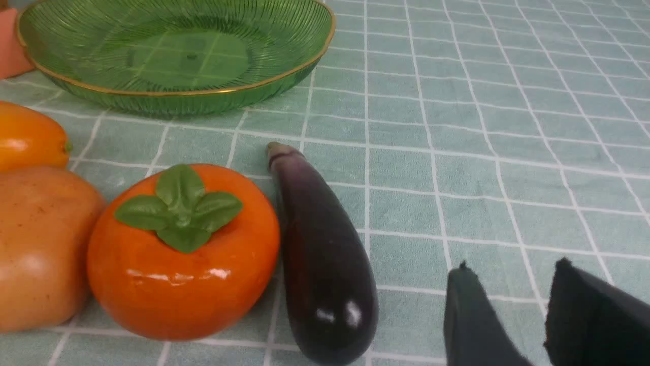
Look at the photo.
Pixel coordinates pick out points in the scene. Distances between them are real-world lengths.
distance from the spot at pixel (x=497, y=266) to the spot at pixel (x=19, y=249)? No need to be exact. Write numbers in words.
two hundred thirty-two millimetres
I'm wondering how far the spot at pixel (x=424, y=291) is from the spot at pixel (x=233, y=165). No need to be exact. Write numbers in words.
one hundred forty-eight millimetres
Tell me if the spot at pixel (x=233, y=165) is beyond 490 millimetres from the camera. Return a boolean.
false
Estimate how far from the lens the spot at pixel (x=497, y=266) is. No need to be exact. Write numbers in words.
two hundred sixty-two millimetres
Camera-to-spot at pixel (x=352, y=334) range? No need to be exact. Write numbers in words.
one hundred eighty millimetres
